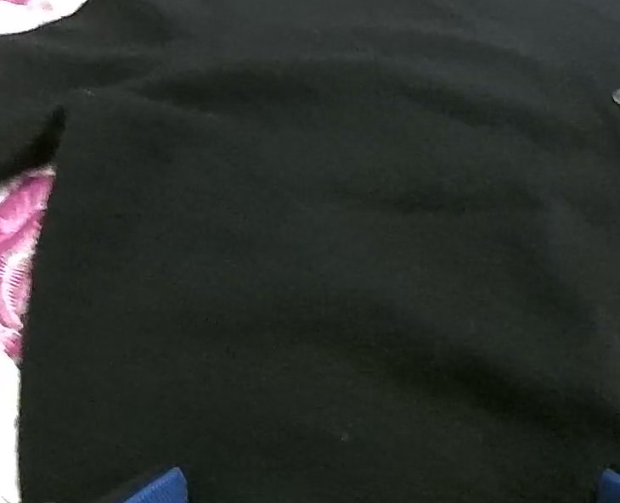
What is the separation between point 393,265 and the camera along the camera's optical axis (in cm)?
18.6

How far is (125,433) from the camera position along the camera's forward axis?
0.15 m

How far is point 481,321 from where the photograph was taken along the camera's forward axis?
6.75 inches

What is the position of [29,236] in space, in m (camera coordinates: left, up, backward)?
(0.096, 0.007, -0.202)

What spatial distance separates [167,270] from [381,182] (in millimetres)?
75

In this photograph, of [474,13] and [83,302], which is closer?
[83,302]

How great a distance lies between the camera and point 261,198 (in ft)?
0.67

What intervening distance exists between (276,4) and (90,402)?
0.21m

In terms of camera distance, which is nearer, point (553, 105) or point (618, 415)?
point (618, 415)

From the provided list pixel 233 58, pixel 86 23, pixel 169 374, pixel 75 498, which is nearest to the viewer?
pixel 75 498

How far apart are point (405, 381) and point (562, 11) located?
0.767 feet

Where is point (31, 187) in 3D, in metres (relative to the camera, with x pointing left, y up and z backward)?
(0.102, 0.025, -0.217)

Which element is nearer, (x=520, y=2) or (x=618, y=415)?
(x=618, y=415)

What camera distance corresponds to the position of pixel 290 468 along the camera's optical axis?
0.15 meters

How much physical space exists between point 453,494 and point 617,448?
45 millimetres

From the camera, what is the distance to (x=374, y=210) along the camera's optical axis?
0.20 meters

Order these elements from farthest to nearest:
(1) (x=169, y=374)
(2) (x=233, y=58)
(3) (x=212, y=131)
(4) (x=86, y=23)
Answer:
(4) (x=86, y=23), (2) (x=233, y=58), (3) (x=212, y=131), (1) (x=169, y=374)

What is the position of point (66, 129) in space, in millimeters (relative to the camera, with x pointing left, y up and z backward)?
(83, 43, -203)

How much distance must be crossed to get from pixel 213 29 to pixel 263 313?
0.16m

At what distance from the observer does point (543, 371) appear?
160mm

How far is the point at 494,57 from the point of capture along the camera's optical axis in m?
0.26

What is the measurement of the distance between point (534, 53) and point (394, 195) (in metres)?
0.12

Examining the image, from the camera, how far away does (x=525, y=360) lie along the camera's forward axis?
16.3 cm
